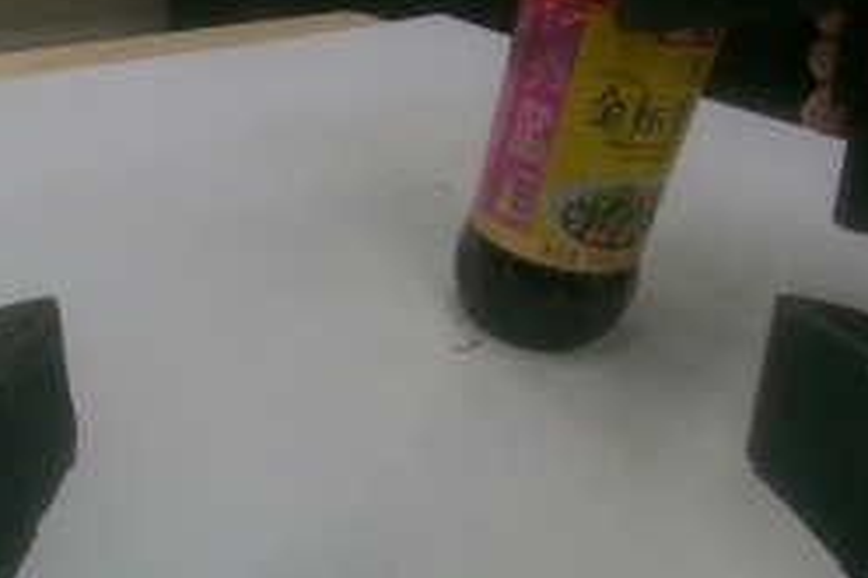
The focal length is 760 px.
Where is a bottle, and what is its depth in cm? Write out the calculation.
Position in the image: (600, 89)
Opposite edges: (511, 55), (689, 119)
Size in the image = sqrt((689 - 511)^2 + (119 - 55)^2) = 189 px
Real size ≈ 5.8 cm
Depth = focal length * real size / size in the image = 760 * 5.8 / 189 = 23.3 cm
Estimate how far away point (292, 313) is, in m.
0.265
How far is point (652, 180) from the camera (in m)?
0.241
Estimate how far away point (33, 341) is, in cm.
8.2
